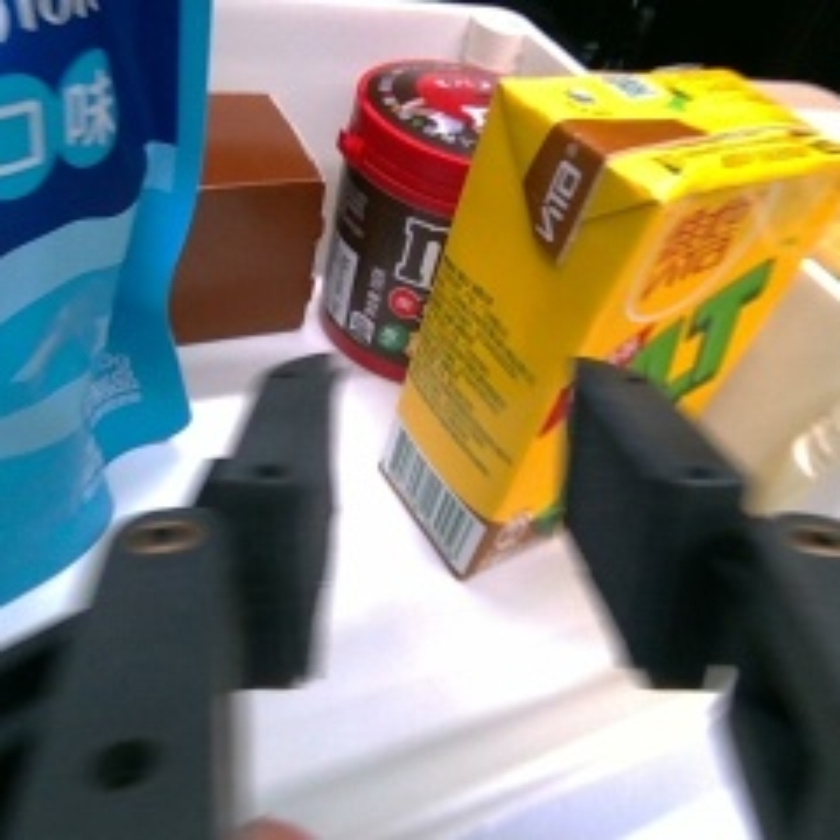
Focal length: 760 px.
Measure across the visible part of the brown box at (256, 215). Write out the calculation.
Real span ≈ 6.8 cm
Endpoints: (233, 336), (277, 106)
Span in pixels = √((277 − 233)² + (336 − 106)²) = 234 px
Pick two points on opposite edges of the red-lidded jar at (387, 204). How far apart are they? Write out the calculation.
Real span ≈ 8.8 cm
Endpoints: (341, 353), (433, 59)
Span in pixels = √((433 − 341)² + (353 − 59)²) = 308 px
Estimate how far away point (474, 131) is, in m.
0.19
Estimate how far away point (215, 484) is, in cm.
7.9
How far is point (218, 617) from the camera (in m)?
0.07
